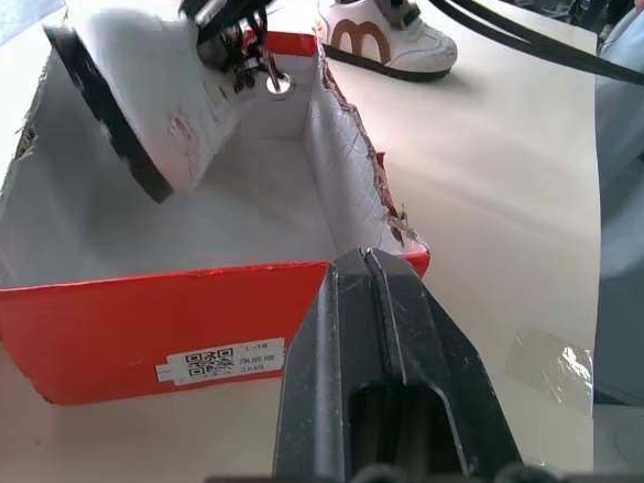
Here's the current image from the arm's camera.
(1) Which is closer to the camera if you compare pixel <41, 352> and pixel <552, 219>? Format: JSON
Solution: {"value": "pixel <41, 352>"}
(2) What's the distance to pixel <237, 238> from the camera position? [mm] Format: JSON
Solution: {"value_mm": 227}
(3) If I drew a straight line from pixel <254, 353> to pixel <382, 28>, how long would it be? [mm] Format: JSON
Solution: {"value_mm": 330}
(4) I need to know which is nearer the camera, pixel <254, 353> or pixel <3, 278>. Format: JSON
Solution: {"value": "pixel <3, 278>"}
(5) Find the distance between pixel <382, 28> and the camera. [mm] Format: JSON
Solution: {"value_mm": 381}
